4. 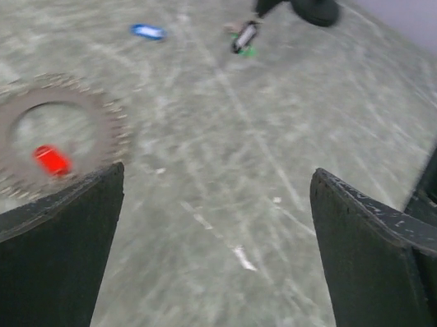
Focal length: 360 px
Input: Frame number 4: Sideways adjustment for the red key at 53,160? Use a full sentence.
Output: Lining my fingers up with the red key at 53,160 takes a sideways move of 18.1 centimetres left.
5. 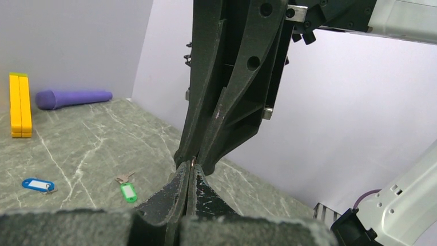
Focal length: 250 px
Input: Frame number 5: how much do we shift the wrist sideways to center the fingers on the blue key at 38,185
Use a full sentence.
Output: Compared with the fingertips, the blue key at 38,185 sits off to the side by 26.8 centimetres left.
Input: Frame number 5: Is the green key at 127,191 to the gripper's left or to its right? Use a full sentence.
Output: Compared with the jaws, the green key at 127,191 is off to the left.
